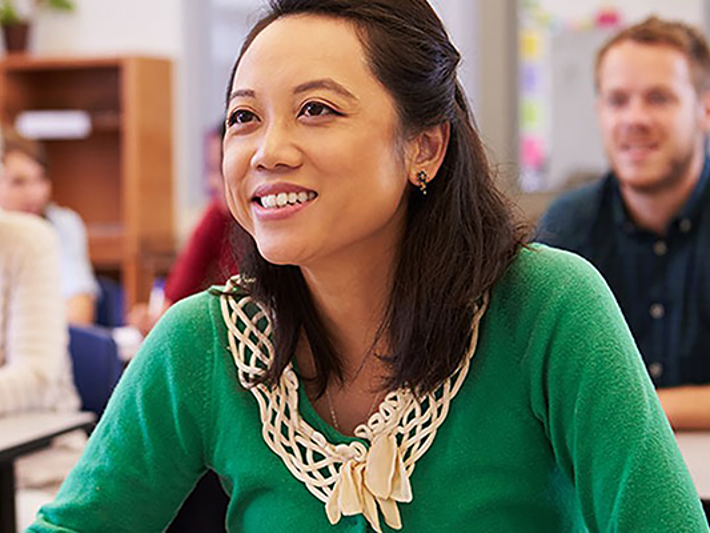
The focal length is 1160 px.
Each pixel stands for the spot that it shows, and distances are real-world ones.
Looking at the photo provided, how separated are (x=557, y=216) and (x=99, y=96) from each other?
15.1ft

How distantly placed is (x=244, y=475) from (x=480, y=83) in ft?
12.9

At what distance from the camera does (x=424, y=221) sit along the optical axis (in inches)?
52.9

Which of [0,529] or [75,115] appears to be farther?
[75,115]

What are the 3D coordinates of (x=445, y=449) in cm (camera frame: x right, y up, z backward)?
(10, -21, -130)

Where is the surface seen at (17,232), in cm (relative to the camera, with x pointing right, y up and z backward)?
(-81, 8, -277)

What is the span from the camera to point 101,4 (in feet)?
21.6

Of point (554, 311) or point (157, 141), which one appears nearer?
point (554, 311)

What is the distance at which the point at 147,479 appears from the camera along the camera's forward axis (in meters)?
1.42

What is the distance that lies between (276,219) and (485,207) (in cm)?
27

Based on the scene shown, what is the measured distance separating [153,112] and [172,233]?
0.69 meters

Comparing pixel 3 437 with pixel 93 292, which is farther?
pixel 93 292

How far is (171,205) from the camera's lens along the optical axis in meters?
6.58

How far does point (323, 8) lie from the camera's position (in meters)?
1.27

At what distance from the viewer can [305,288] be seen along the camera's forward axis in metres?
1.42

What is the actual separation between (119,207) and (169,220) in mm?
450

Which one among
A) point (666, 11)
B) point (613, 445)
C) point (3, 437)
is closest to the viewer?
point (613, 445)

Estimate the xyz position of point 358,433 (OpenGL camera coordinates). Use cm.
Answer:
(0, -19, -135)

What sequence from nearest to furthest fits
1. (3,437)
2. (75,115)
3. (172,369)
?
(172,369) → (3,437) → (75,115)

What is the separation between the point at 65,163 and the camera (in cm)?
684

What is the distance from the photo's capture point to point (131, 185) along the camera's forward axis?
20.5ft

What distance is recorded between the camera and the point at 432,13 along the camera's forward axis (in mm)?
1301

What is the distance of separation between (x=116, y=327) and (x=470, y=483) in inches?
158
